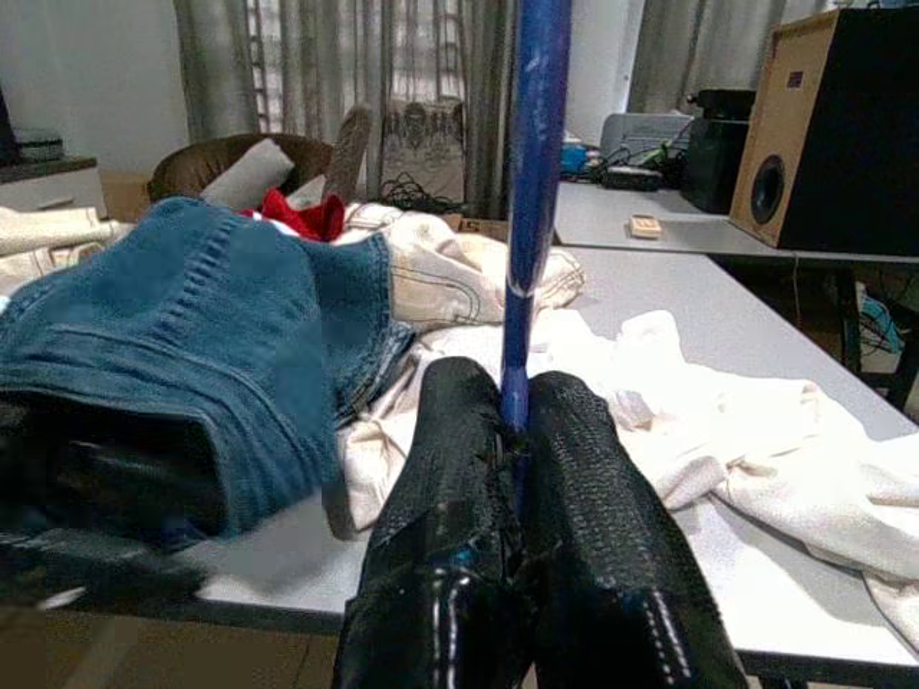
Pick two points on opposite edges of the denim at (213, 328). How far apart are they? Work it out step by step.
True span: about 17.2 cm
Endpoints: (98, 255), (350, 415)
Apparent span = sqrt((350 - 98)^2 + (415 - 255)^2) = 299 px
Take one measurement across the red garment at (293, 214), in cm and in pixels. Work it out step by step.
True span: about 7.5 cm
Endpoints: (260, 210), (343, 220)
Apparent span = sqrt((343 - 260)^2 + (220 - 210)^2) = 84 px
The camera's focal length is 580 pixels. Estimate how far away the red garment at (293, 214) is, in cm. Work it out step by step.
Distance from the camera = focal length * true span / apparent span = 580 * 7.5 / 84 = 51.8 cm
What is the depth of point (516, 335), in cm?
8.6
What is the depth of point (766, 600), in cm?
28.3
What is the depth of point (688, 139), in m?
1.290
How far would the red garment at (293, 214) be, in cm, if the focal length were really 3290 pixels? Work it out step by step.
Distance from the camera = focal length * true span / apparent span = 3290 * 7.5 / 84 = 293.8 cm
